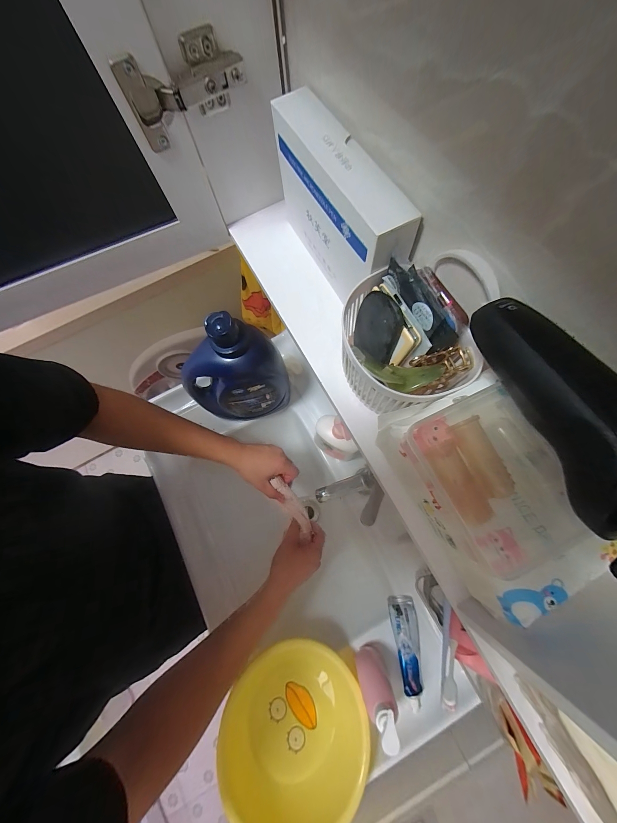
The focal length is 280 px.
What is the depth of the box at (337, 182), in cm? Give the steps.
Edges: (274, 99), (385, 267)
Physical size ≈ 19.9 cm
Size in the image = √((385 − 274)² + (267 − 99)²) = 201 px
Distance = focal length × physical size ÷ size in the image = 280 × 19.9 ÷ 201 = 27.7 cm
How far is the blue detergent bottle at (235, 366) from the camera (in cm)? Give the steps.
Edges: (226, 311), (226, 420)
Physical size ≈ 20.7 cm
Size in the image = 420 − 311 = 109 px
Distance = focal length × physical size ÷ size in the image = 280 × 20.7 ÷ 109 = 53.2 cm
